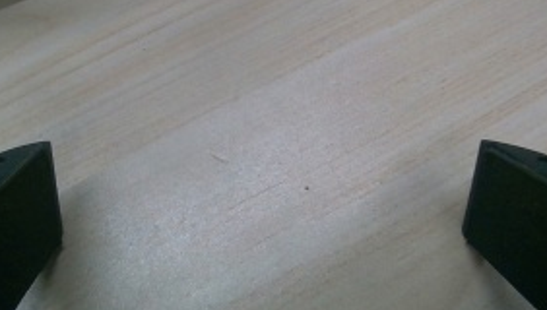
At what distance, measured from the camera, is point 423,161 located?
5.72 inches

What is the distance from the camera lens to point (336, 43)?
15.8 centimetres

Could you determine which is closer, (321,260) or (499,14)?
(321,260)

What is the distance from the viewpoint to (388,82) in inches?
6.08

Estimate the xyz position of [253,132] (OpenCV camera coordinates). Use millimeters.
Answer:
(-7, -8, 142)

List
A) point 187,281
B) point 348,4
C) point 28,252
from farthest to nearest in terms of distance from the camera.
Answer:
point 348,4 > point 187,281 > point 28,252

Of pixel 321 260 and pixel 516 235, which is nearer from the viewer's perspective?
pixel 516 235

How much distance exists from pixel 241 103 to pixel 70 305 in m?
0.08

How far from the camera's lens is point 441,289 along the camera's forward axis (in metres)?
0.13

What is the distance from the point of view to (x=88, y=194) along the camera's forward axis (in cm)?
12.7

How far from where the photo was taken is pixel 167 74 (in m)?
0.15

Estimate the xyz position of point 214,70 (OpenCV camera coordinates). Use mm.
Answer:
(-21, -30, 149)

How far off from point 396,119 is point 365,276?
0.177 feet

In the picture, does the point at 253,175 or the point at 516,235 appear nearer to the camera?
the point at 516,235

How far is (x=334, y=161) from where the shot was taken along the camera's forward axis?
0.14 metres

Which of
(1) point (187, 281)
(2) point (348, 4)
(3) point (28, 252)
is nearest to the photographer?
(3) point (28, 252)

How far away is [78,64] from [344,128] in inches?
3.80

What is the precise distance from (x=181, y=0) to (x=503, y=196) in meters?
0.13

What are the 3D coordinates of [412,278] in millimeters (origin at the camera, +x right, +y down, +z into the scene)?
(40, 36, 131)

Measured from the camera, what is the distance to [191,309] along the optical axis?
4.72 inches

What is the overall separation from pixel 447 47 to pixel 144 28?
0.11m

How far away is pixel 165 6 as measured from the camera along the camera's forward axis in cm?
15.6

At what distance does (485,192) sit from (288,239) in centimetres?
5.7
